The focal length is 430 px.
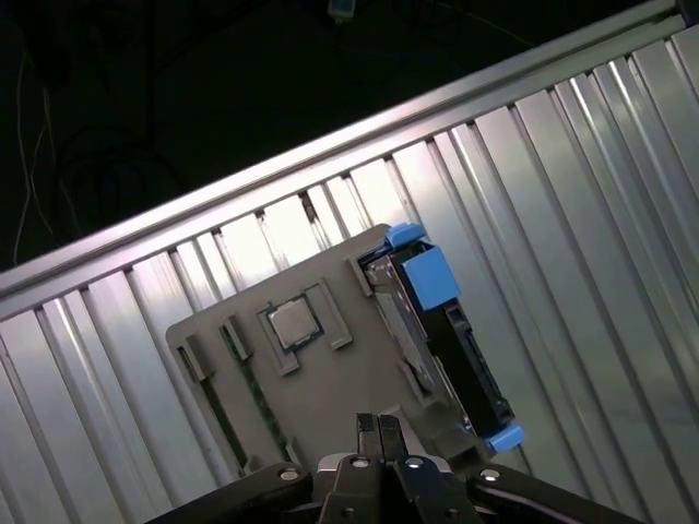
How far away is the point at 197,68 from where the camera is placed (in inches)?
45.42

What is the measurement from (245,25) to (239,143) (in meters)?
0.325

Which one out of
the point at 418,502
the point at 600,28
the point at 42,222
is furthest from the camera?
the point at 42,222

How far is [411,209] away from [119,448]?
31.4 cm

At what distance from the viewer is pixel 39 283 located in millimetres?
357

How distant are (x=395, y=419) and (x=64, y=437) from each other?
33.3 cm

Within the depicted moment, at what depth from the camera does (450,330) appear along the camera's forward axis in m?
0.212

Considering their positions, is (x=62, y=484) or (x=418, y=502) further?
(x=62, y=484)

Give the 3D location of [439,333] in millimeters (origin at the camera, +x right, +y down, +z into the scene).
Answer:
(44, 32, 211)

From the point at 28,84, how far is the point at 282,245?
1224 mm

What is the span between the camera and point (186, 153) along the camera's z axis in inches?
45.18

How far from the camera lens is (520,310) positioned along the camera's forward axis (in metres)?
0.371

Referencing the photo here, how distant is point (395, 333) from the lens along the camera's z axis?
31.9 cm

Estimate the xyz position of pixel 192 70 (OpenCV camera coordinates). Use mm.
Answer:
(-422, -532, 1153)

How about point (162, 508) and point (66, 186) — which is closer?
point (162, 508)

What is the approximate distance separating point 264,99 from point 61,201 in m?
0.609

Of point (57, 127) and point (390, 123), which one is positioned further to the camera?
point (57, 127)

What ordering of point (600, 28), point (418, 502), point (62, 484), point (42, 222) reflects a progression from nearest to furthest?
point (418, 502), point (62, 484), point (600, 28), point (42, 222)

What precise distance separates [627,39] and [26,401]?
1.981 feet

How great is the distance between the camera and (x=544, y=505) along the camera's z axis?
0.096 meters

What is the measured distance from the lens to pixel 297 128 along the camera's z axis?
1160mm

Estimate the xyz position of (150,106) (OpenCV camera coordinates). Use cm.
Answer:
(-53.5, -43.3, 115.0)

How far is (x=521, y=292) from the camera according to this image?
1.219ft
